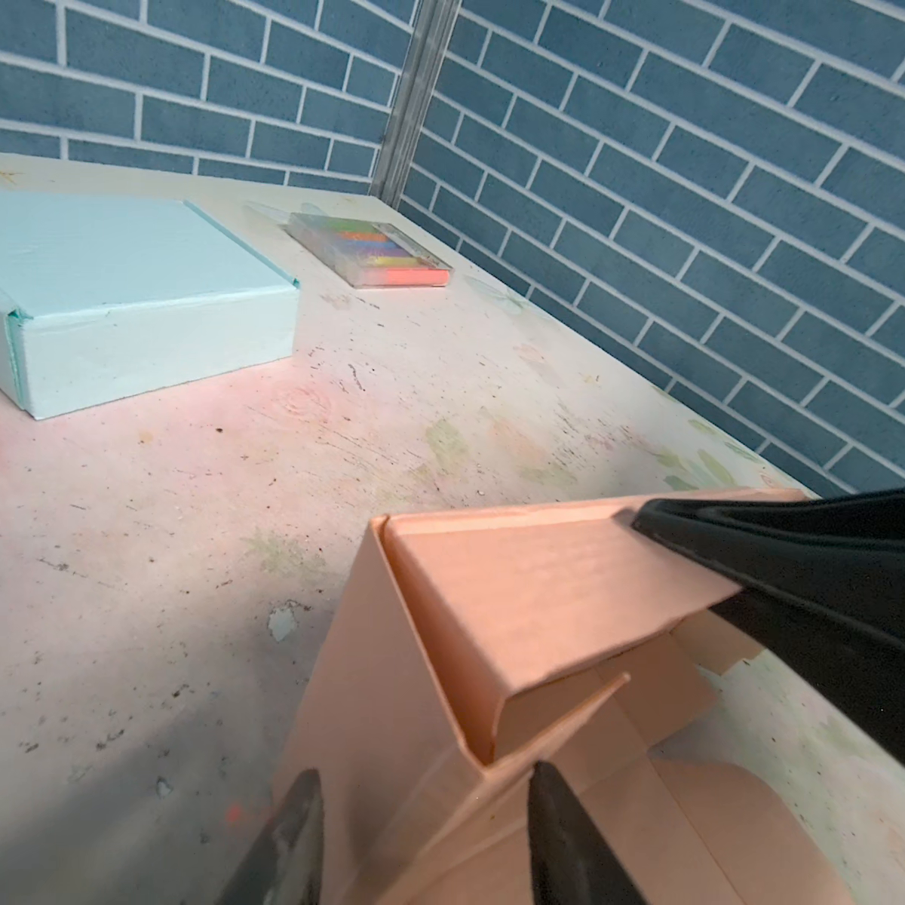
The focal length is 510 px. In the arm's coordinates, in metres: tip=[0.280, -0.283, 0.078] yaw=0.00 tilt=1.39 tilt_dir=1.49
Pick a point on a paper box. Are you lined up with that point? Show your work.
Paper box: pixel (519, 636)
Where the gripper would land if lowered straight down: (417, 789)
Offset right in the image: about 0.002 m
Offset up in the image: about 0.006 m
Image right, in the arm's axes = (cos(yaw), sin(yaw)) = (cos(0.00), sin(0.00)) = (1.000, 0.000)
Image up, in the arm's axes = (-sin(yaw), cos(yaw)) = (0.000, 1.000)
Move = offset right * image right + offset up * image up = 0.002 * (1.000, 0.000) + 0.006 * (0.000, 1.000) = (0.002, 0.006) m
Target = tip + move = (0.280, -0.283) + (0.002, 0.006) = (0.282, -0.277) m
Length of the move = sqrt(0.002^2 + 0.006^2) = 0.006 m
Lined up (within 0.02 m)? 0.006 < 0.02, so yes
